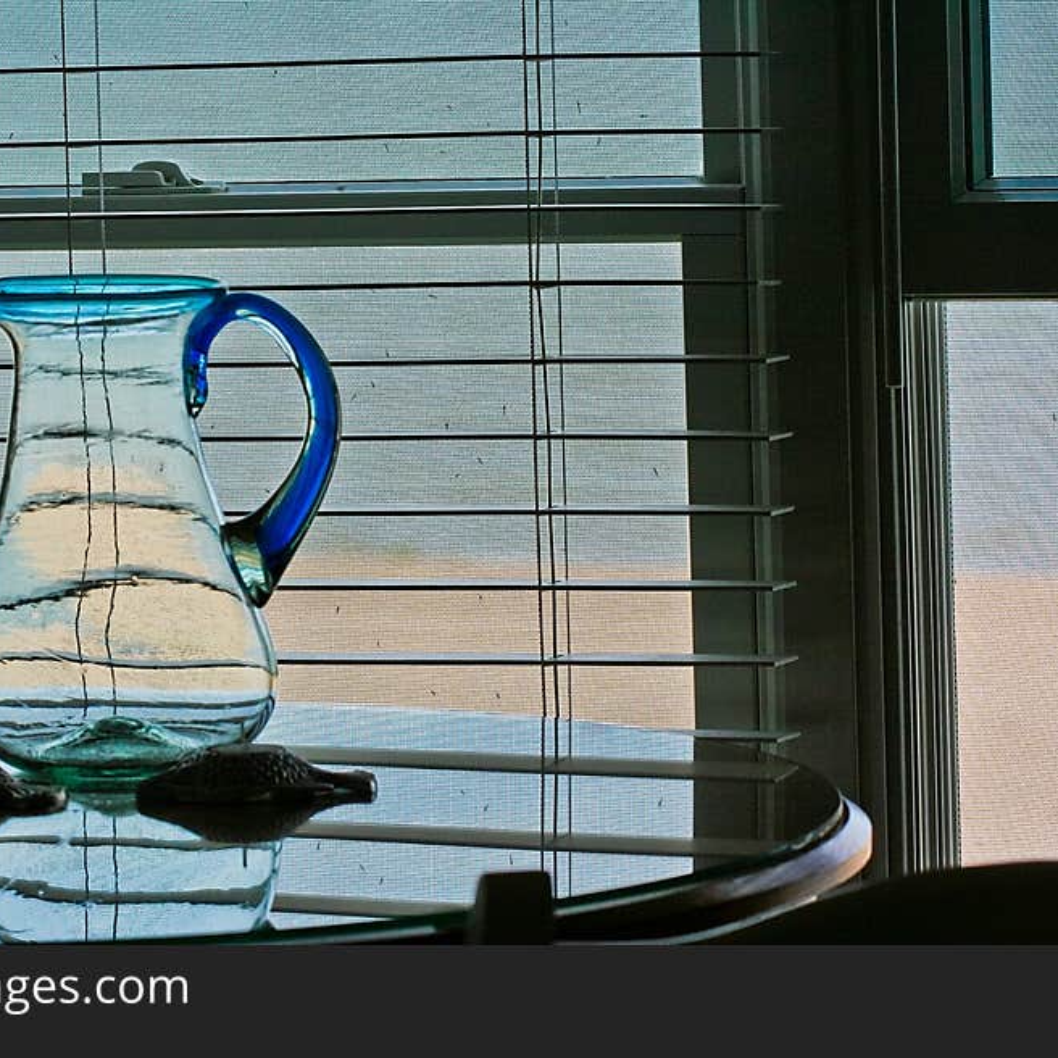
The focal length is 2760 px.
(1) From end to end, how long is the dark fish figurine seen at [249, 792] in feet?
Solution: approx. 0.4 feet
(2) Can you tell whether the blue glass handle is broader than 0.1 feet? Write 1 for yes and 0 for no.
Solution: 1
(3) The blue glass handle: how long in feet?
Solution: approx. 0.5 feet
